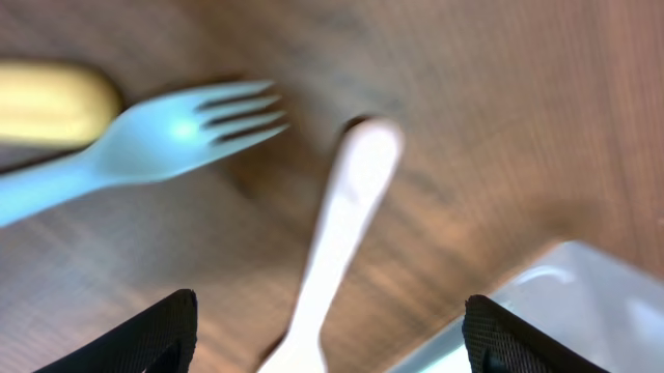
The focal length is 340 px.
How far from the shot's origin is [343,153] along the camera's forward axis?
13.2 centimetres

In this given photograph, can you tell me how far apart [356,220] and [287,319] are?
0.186 ft

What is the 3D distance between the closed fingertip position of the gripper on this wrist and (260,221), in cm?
5.1

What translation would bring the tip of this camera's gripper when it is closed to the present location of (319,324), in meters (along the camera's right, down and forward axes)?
(-0.006, 0.032, 0.066)

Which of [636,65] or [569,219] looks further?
[569,219]

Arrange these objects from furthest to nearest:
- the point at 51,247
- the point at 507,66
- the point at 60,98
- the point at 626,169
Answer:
the point at 626,169, the point at 507,66, the point at 51,247, the point at 60,98

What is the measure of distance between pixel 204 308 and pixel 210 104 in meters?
0.084

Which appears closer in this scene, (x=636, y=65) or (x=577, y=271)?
(x=636, y=65)

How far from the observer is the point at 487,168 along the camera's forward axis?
6.10 inches

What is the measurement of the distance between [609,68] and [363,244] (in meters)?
0.140

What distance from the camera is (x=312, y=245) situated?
14.3cm

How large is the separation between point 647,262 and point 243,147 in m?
0.273

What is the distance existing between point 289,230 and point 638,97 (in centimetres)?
18.3

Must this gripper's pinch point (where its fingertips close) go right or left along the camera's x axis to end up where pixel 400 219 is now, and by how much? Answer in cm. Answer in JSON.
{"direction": "right", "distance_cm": 3.1}

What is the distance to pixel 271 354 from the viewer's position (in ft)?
0.522

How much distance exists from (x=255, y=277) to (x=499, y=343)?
96 millimetres

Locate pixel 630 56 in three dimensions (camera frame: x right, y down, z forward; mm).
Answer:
(138, -61, 155)

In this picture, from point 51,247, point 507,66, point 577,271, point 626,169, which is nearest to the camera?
point 51,247

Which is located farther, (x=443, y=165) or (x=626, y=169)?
(x=626, y=169)

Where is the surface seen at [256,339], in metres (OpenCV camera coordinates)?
(-0.035, 0.069, 0.154)

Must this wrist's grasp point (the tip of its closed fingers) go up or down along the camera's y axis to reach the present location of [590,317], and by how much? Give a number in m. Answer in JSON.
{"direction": "down", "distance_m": 0.053}

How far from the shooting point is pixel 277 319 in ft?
0.501

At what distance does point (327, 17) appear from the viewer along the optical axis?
112mm

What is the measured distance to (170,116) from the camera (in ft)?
0.335

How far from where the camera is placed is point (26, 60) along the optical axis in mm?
93

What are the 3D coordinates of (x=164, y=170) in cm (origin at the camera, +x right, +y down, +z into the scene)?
(-5.5, -0.6, 10.9)

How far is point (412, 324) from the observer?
180mm
